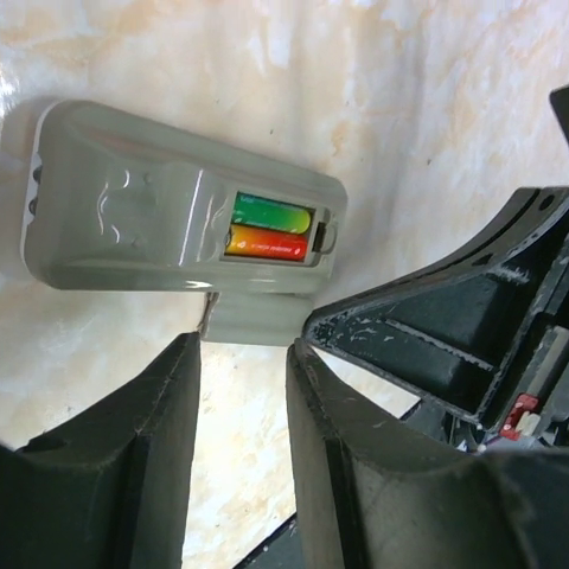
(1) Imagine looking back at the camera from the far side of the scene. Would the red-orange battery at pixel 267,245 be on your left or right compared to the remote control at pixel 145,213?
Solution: left
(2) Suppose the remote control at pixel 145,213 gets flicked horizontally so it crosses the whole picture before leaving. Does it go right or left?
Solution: right
